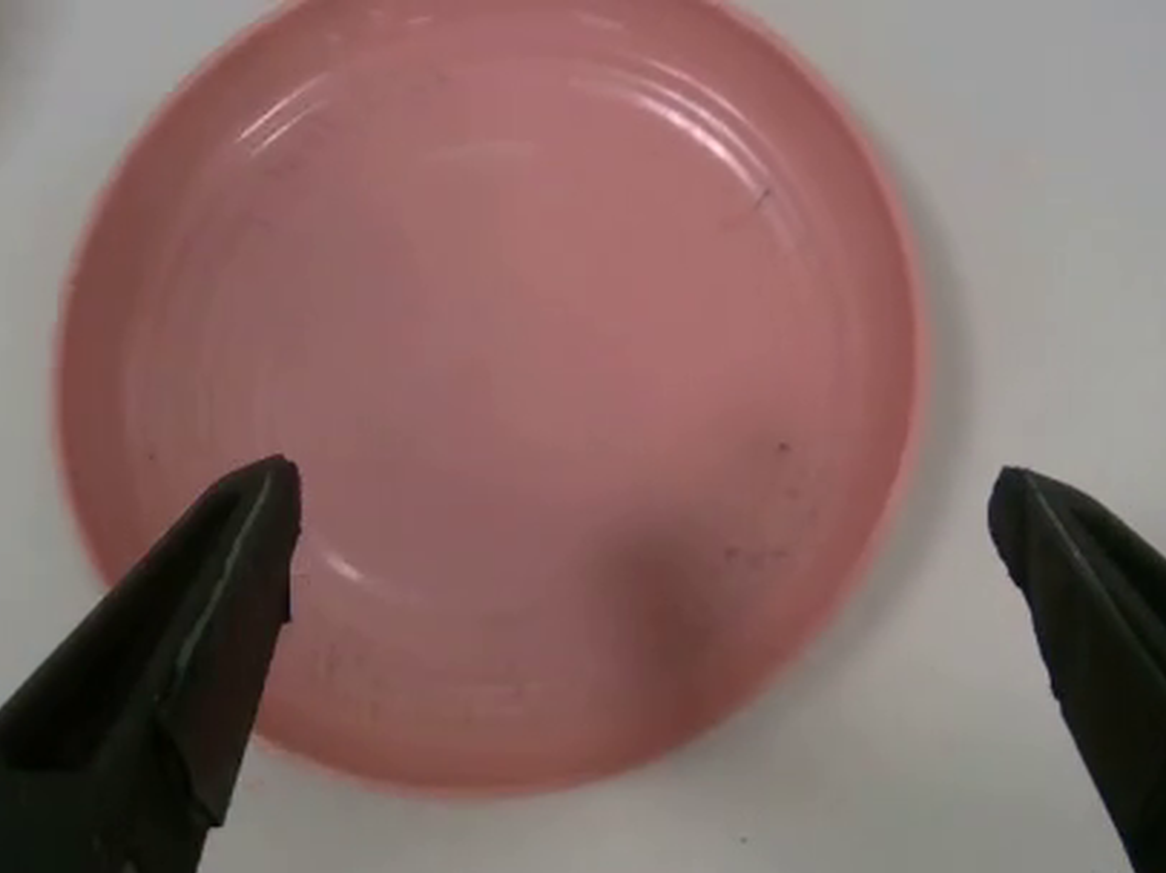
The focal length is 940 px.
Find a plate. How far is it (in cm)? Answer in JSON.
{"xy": [501, 374], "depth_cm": 23.6}
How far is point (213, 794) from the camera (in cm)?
9.5
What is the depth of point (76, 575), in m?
0.229
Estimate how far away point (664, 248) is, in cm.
23.5
